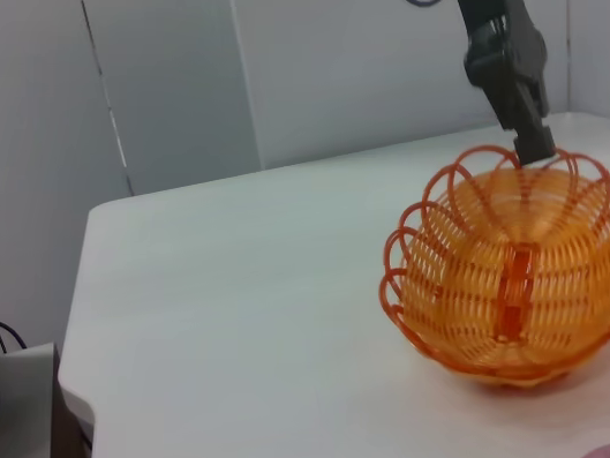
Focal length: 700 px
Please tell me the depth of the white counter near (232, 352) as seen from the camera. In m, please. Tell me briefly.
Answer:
The distance between the lens and the white counter near (232, 352) is 0.418 m.
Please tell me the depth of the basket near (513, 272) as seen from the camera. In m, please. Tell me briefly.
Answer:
The distance between the lens and the basket near (513, 272) is 0.340 m.
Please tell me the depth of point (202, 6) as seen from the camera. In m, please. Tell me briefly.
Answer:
The distance between the lens and point (202, 6) is 1.059 m.
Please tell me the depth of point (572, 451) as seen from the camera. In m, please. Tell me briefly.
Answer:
The distance between the lens and point (572, 451) is 0.293 m.
